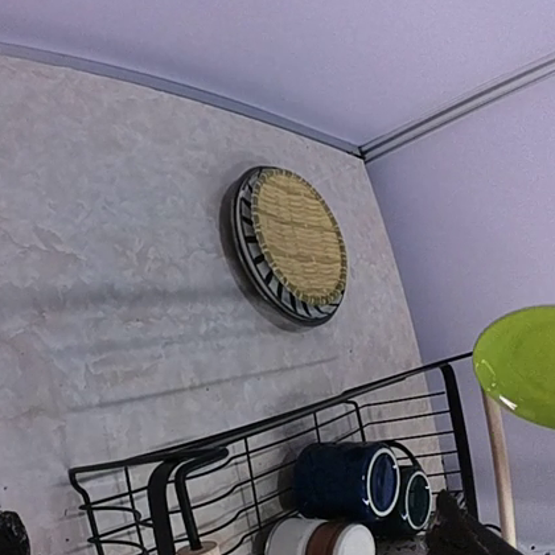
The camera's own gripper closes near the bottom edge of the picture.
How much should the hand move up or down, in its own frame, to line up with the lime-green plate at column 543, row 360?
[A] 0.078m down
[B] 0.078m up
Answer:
A
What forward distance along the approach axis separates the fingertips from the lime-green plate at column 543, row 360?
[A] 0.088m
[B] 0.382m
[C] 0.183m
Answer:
C
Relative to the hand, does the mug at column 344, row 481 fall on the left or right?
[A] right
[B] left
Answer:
A
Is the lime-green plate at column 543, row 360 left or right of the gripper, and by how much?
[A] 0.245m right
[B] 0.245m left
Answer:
A
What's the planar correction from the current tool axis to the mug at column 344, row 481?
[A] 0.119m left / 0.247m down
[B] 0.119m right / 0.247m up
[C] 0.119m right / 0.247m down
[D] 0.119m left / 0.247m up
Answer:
C
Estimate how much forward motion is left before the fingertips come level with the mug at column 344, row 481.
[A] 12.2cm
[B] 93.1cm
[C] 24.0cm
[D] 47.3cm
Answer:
C
